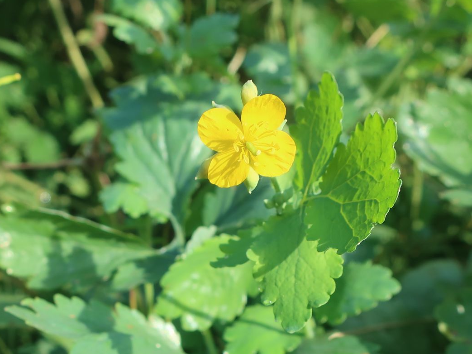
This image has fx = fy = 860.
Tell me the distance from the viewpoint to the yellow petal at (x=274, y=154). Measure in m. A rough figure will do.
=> 0.20 m
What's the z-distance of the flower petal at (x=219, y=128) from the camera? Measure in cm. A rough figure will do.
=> 20 cm
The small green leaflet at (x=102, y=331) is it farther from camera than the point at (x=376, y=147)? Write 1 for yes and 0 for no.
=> 1
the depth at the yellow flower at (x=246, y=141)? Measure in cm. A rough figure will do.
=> 20 cm
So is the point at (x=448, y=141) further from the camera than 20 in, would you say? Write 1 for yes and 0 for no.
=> 0
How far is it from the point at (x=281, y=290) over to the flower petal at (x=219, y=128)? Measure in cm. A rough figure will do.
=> 4 cm
